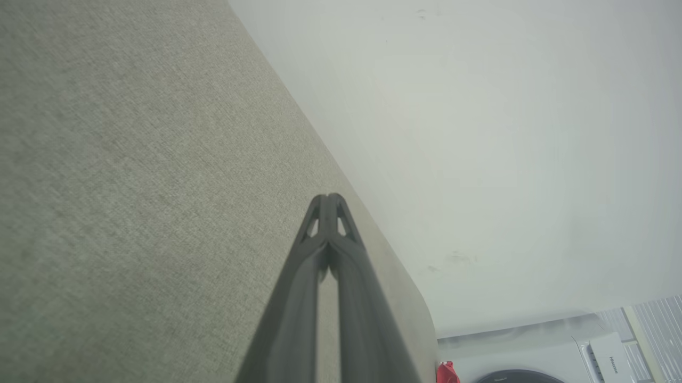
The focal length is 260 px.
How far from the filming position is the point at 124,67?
169 millimetres

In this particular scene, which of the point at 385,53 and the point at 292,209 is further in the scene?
the point at 385,53

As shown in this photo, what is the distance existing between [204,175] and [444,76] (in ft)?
1.796

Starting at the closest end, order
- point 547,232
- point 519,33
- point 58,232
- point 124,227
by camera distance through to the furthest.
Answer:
1. point 58,232
2. point 124,227
3. point 519,33
4. point 547,232

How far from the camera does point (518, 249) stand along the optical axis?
824mm

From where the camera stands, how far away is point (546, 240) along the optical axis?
786 millimetres

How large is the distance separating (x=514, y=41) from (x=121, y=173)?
661mm

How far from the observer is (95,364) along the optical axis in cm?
11.3

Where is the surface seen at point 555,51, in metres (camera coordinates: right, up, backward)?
(0.437, 0.263, -0.507)

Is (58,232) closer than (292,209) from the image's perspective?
Yes

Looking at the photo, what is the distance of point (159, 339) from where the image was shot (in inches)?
5.38

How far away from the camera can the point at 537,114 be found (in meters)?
0.581

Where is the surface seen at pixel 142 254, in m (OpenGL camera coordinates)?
(-0.110, -0.040, -0.142)

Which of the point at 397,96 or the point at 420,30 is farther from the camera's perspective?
the point at 397,96

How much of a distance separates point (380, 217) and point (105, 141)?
0.745m

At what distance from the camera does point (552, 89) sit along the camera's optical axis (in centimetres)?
54.8

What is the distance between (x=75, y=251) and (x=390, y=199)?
720 millimetres

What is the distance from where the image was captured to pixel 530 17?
0.484m

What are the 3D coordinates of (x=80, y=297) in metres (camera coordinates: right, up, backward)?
(-0.121, -0.055, -0.116)

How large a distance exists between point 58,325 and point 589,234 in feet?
3.560

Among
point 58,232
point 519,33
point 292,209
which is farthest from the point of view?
point 519,33

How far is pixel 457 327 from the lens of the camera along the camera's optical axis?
1145 mm

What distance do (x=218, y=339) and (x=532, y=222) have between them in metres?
0.878
